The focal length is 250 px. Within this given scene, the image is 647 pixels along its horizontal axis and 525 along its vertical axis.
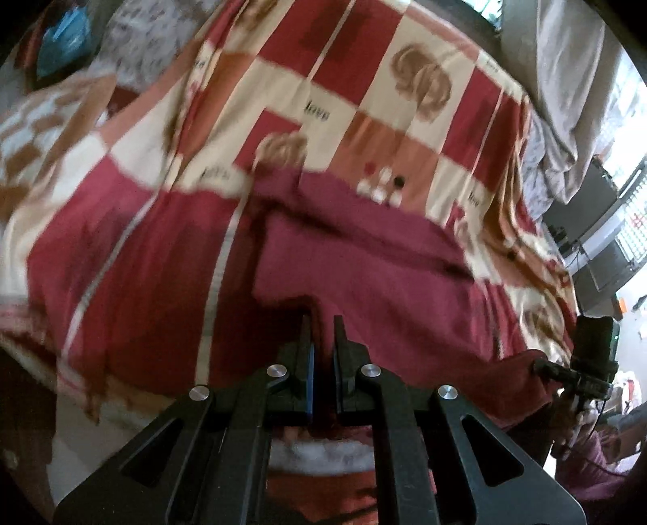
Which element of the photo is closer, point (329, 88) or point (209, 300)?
point (209, 300)

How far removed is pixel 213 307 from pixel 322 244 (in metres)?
0.160

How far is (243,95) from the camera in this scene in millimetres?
391

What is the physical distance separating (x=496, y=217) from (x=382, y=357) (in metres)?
0.633

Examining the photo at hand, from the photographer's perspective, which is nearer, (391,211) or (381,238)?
(381,238)

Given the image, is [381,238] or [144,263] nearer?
[144,263]

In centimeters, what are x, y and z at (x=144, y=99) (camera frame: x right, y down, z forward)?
(-32.8, -30.7, 29.7)

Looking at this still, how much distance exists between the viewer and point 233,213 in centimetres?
32.6

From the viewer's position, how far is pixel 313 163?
1.606ft

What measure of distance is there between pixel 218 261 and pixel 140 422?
0.198 m

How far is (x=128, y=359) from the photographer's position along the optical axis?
0.570 ft

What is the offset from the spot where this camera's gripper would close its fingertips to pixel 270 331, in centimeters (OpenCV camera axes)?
(-5.2, 3.5, 12.0)

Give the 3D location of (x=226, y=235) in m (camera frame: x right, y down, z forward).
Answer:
(-0.118, -0.036, 0.295)

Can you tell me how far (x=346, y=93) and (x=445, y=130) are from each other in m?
0.274

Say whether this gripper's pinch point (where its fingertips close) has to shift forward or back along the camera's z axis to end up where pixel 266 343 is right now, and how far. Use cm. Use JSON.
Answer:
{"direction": "forward", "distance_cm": 11.1}

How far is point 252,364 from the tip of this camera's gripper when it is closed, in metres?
0.132

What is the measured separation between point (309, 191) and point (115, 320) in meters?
0.321

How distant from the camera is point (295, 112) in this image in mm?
441

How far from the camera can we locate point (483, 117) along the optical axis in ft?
1.638

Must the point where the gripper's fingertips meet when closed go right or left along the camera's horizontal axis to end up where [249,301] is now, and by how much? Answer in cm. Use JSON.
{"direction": "left", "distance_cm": 7.7}

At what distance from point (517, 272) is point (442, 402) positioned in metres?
0.719

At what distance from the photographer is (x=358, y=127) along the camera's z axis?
0.487 metres

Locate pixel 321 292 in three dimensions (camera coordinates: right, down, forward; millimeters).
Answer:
(1, 32, 277)

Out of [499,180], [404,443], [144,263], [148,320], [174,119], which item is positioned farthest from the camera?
[499,180]

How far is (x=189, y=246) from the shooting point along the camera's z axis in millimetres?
261

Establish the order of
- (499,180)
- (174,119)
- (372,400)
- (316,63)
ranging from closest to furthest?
(372,400) < (174,119) < (316,63) < (499,180)

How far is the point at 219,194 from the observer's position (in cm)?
33.9
